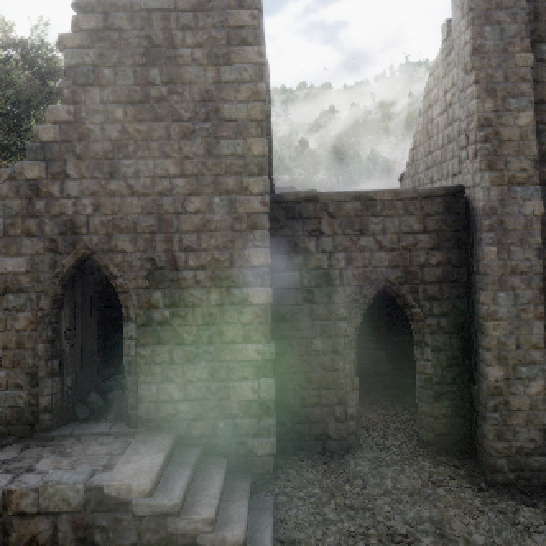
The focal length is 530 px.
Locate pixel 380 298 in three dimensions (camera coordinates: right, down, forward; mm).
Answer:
(3322, 697, 16210)

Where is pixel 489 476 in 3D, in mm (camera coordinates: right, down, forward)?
(4797, 4400, 12061)

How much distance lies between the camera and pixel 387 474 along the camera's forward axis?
41.2 ft

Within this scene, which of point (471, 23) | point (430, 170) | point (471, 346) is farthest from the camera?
point (430, 170)

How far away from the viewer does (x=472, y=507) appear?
38.0 ft

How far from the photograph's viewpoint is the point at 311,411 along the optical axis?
43.7 feet

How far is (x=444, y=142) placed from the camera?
1496 centimetres

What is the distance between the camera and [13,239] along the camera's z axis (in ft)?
39.2

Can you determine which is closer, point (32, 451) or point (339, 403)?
point (32, 451)

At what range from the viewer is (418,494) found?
470 inches

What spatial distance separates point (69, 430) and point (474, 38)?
41.2 ft

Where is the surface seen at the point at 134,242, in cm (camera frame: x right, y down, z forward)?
(-308, -74, 1188)

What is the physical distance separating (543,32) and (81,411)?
13.9 metres

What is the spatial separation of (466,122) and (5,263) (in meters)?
11.0

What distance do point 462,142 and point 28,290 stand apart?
34.8 ft

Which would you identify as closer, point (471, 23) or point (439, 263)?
point (471, 23)

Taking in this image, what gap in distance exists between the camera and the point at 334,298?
42.7ft

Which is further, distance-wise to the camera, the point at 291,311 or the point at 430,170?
the point at 430,170

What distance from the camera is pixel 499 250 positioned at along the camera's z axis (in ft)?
37.9

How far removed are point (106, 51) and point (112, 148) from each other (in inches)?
86.5

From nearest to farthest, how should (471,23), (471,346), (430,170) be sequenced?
(471,23)
(471,346)
(430,170)

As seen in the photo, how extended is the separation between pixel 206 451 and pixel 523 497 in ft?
22.9

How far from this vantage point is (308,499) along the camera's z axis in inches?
464
